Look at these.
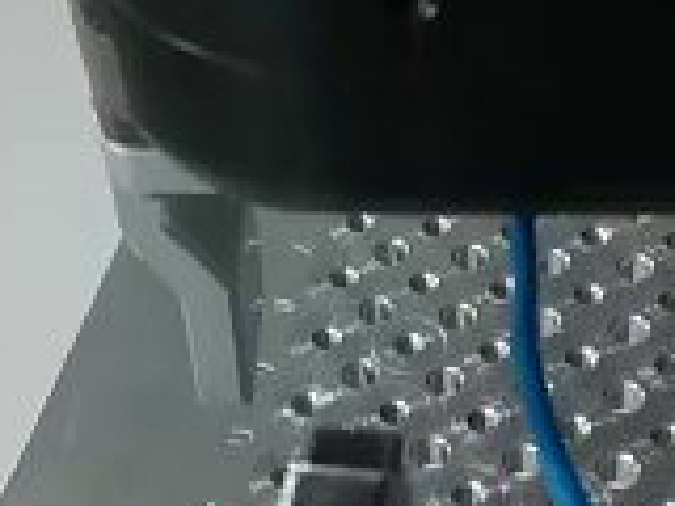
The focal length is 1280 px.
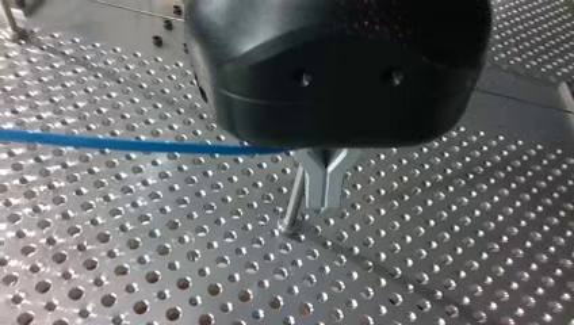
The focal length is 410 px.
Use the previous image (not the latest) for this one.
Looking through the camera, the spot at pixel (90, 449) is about 287 mm away.
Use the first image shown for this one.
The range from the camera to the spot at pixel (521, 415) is 273 mm.
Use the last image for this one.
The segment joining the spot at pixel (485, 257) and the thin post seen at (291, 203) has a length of 158 mm.
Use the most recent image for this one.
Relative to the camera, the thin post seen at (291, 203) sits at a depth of 275 mm.
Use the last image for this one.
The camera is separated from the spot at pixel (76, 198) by 286 mm.
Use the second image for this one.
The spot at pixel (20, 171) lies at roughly 291 mm from the camera.
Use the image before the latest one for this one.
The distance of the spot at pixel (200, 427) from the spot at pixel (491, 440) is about 65 mm.
